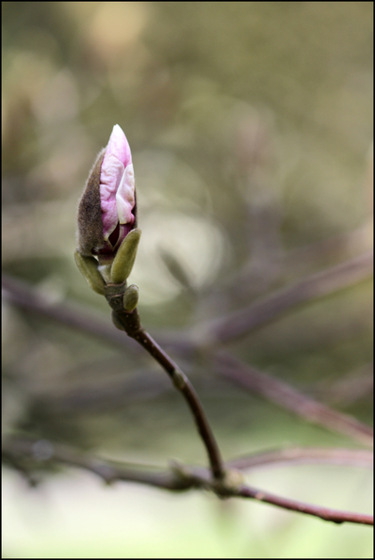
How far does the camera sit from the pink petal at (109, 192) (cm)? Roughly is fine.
26 cm
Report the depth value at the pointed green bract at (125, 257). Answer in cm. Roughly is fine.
26 cm
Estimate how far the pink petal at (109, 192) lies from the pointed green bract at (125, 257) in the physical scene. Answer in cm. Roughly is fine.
2 cm
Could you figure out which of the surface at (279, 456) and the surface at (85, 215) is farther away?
the surface at (279, 456)
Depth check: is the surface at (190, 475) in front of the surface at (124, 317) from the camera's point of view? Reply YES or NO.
NO
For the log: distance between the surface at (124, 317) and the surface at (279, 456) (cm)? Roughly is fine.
13 cm
